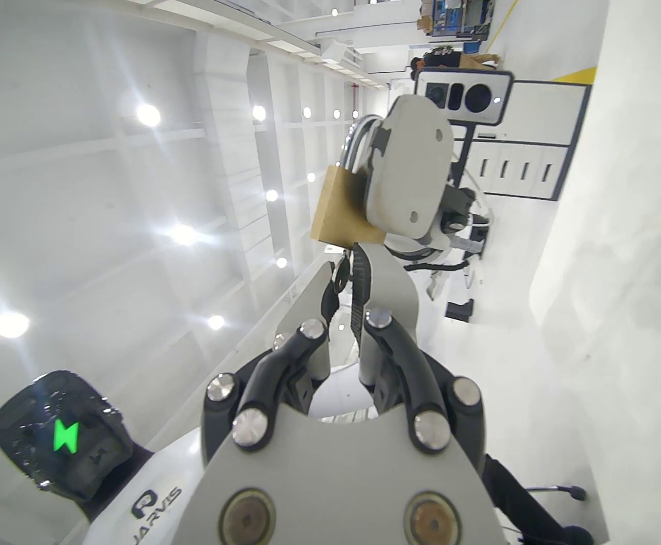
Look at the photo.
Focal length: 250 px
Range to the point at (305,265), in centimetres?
approx. 590.3 centimetres

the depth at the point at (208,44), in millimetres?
approx. 2930 millimetres

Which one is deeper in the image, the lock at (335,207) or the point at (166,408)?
the point at (166,408)

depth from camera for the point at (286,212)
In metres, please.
approx. 4.916 metres

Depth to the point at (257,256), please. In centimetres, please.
approx. 453.2 centimetres

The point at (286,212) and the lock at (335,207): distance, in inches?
approx. 197.0 inches

